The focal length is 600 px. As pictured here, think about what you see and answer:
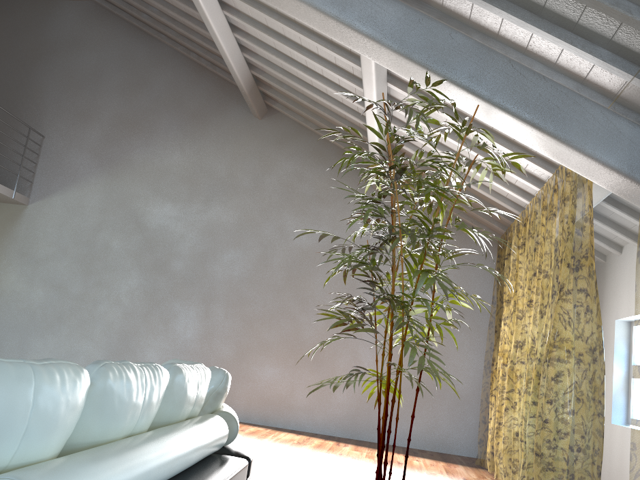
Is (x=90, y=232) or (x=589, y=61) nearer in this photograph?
(x=589, y=61)

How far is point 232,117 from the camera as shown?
8581 mm

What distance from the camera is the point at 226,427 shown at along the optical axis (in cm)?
202

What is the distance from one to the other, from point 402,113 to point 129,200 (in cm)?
443

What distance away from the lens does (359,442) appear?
23.6 ft

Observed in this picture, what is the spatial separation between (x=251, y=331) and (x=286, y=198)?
6.09 feet

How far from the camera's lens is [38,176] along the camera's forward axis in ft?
28.6

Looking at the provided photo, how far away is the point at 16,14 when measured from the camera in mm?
9370

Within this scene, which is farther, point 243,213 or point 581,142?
point 243,213

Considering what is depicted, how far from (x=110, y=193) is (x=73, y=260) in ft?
3.47

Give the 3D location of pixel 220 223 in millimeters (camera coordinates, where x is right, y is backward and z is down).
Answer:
(-1362, -8261, -219)

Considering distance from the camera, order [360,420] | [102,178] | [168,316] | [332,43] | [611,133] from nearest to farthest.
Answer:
1. [611,133]
2. [332,43]
3. [360,420]
4. [168,316]
5. [102,178]

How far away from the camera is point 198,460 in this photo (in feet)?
5.64

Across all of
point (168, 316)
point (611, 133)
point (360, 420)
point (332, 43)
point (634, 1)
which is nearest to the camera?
point (634, 1)

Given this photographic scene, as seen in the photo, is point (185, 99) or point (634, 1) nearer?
point (634, 1)

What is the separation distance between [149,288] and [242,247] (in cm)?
139

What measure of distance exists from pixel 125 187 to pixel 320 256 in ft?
9.72

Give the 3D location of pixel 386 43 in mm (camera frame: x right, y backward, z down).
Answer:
(398, -3642, -1183)

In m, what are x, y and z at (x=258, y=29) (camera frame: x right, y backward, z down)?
(-0.62, -6.12, -2.13)

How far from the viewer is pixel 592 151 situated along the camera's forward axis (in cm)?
335

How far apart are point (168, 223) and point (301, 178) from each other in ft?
6.39

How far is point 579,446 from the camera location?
13793mm

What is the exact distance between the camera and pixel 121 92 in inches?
349
